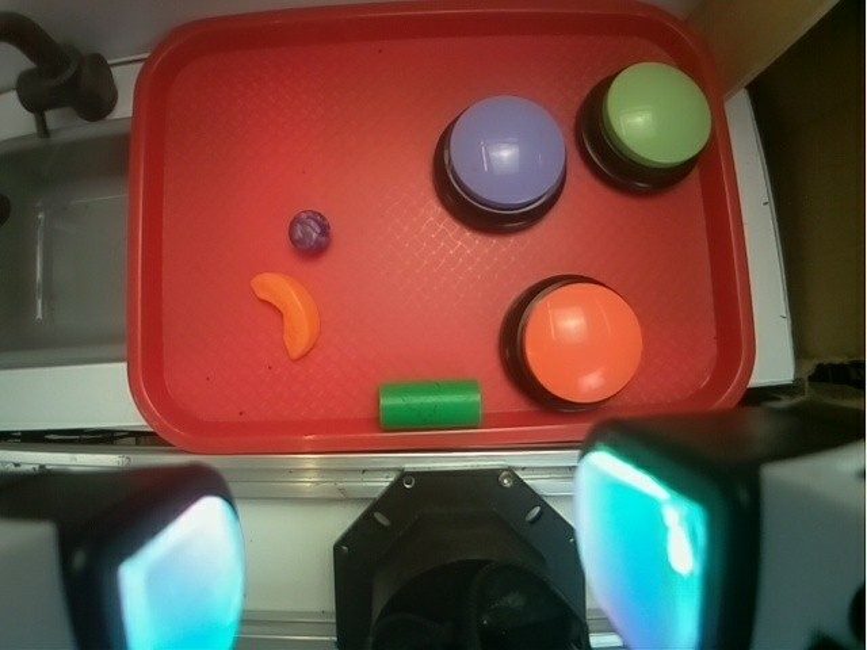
> Seen from the camera, which direction should I sweep my arm to get from the purple ball over to the orange button near (583, 341): right or left?
right
> If the orange button near (583, 341) were stacked directly on top of the purple ball, which way would the orange button near (583, 341) have to shift sideways in the image: right or left?
left
